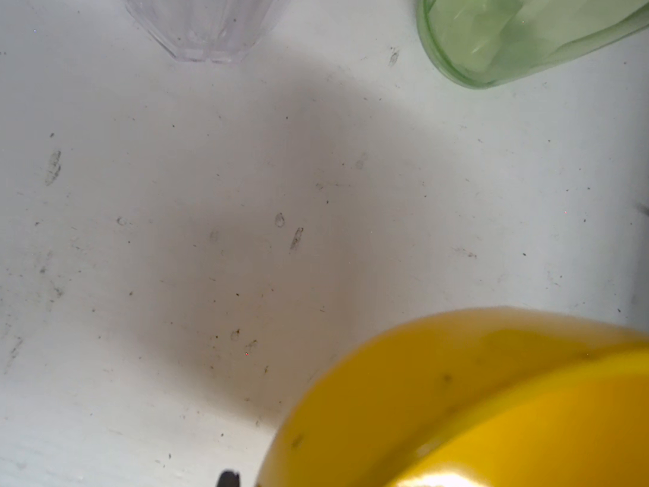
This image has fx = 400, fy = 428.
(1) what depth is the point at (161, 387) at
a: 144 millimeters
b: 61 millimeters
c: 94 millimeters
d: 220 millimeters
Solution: a
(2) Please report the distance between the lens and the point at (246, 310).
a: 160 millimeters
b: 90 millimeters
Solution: a
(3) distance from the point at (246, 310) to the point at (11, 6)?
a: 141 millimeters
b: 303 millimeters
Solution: a
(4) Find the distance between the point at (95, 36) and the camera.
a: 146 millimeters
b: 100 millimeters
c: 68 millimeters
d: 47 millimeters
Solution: a
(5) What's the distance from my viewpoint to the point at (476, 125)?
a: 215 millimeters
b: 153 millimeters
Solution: a
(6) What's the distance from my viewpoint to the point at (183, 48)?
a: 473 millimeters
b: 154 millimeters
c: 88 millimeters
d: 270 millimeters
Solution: b
